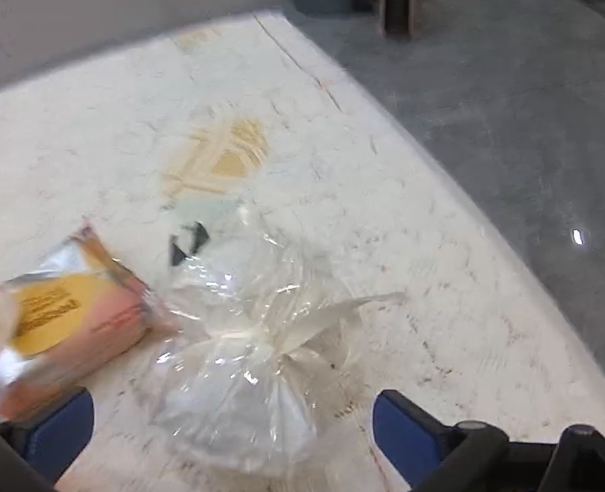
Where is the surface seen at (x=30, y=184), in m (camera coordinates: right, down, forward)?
(-0.213, -0.052, 0.357)

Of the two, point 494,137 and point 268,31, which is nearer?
point 268,31

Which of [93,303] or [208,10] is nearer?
[93,303]

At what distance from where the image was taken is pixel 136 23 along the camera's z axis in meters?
1.515

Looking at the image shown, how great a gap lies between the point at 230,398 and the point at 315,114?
0.269m

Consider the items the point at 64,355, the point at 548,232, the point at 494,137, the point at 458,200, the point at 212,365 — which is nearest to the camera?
the point at 212,365

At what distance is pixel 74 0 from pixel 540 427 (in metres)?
1.683

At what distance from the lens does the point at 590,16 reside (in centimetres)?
161.1

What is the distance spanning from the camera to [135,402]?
0.230 m

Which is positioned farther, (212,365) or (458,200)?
(458,200)

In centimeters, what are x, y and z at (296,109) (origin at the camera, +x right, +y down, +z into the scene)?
(-0.3, -11.0, 39.6)

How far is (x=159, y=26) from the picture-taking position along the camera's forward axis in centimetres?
155.3

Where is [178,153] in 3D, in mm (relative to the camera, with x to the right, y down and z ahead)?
(-91, -70, 365)

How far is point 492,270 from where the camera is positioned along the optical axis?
0.278m

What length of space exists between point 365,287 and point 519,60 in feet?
4.344

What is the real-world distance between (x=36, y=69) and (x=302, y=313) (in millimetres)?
1694

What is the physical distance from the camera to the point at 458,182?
0.961m

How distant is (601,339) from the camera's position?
704 mm

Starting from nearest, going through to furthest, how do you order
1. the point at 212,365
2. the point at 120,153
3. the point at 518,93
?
the point at 212,365
the point at 120,153
the point at 518,93

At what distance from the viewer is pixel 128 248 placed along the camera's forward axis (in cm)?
30.2

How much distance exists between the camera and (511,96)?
3.837 feet

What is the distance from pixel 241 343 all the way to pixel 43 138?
32.3 centimetres
